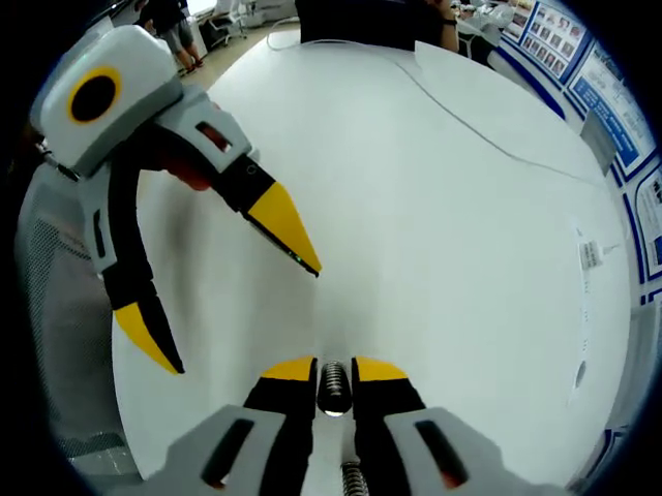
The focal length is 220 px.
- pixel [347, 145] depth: 184 millimeters
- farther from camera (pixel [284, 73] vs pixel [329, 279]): pixel [284, 73]
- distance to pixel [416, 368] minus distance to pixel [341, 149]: -49 millimeters
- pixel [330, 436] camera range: 118 millimeters
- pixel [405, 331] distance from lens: 141 millimeters
